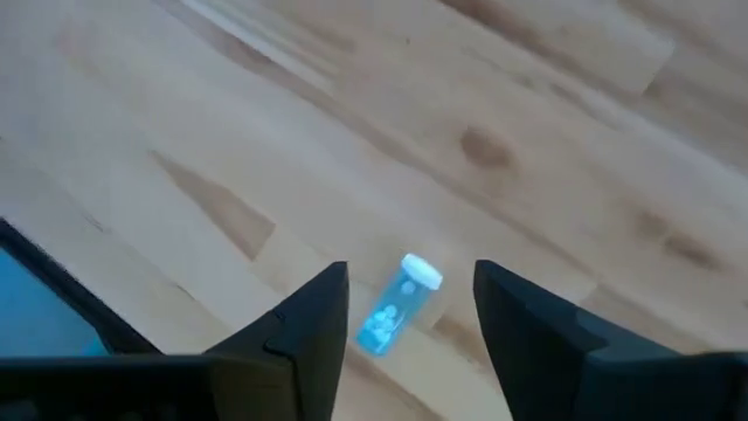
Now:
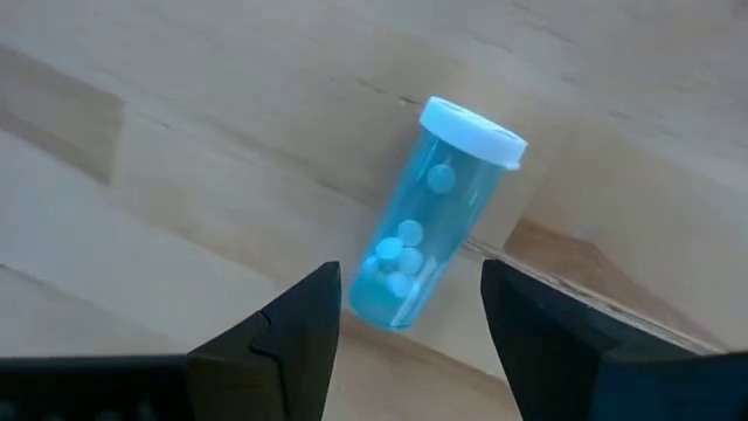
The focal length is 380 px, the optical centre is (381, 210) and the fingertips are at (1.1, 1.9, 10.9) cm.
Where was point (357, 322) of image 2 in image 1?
[356, 350]
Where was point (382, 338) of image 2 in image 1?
[369, 360]
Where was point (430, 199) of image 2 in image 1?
[402, 296]
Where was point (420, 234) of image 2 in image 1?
[395, 312]
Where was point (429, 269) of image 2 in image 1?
[395, 330]
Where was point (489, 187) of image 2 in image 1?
[425, 296]
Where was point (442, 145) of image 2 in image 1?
[407, 274]
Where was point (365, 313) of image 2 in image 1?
[363, 345]
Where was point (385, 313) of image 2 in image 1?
[372, 347]
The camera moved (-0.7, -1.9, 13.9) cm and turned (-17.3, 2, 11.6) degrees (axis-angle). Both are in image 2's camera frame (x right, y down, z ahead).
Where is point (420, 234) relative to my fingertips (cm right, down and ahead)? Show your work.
In image 1: (395, 312)
Lens distortion: small
Corrected for the turn = (395, 312) rotated by (17.3, -2, -11.6) degrees = (390, 192)
Parallax in y = 192 - 234 = -42 px
Pixels from centre = 192 - 210 = -18 px
Depth = (focal length * move down - pixels from centre * move ahead) / parallax = (380 * (-1.9) - (-18) * 13.9) / (-42) = (-722 - (-250.2)) / (-42) = -471.8 / (-42) = 11.2 cm
Right of the camera = (x - centre x) * depth / focal length = (420 - 381) * 11.2 / 380 = 1.1 cm
Down from the camera = (y - centre y) * depth / focal length = (234 - 210) * 11.2 / 380 = 0.7 cm
Offset = (right, down, depth) - fingertips = (1.1, 0.7, 11.2) - (1.1, 1.9, 10.9) = (0.0, -1.2, 0.3) cm
Would closing now pinch that exact spot? maybe
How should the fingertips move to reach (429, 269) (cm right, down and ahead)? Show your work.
In image 1: (395, 330)
Lens distortion: small
Corrected for the turn = (395, 330) rotated by (17.3, -2, -11.6) degrees = (393, 209)
Parallax in y = 209 - 269 = -60 px
Pixels from centre = 209 - 210 = -1 px
Depth = (focal length * move down - pixels from centre * move ahead) / parallax = (380 * (-1.9) - (-1) * 13.9) / (-60) = (-722 - (-13.9)) / (-60) = -708.1 / (-60) = 11.8 cm
Right of the camera = (x - centre x) * depth / focal length = (429 - 381) * 11.8 / 380 = 1.5 cm
Down from the camera = (y - centre y) * depth / focal length = (269 - 210) * 11.8 / 380 = 1.8 cm
Offset = (right, down, depth) - fingertips = (1.5, 1.8, 11.8) - (1.1, 1.9, 10.9) = (0.4, -0.1, 0.9) cm
Would closing now pinch that exact spot? maybe
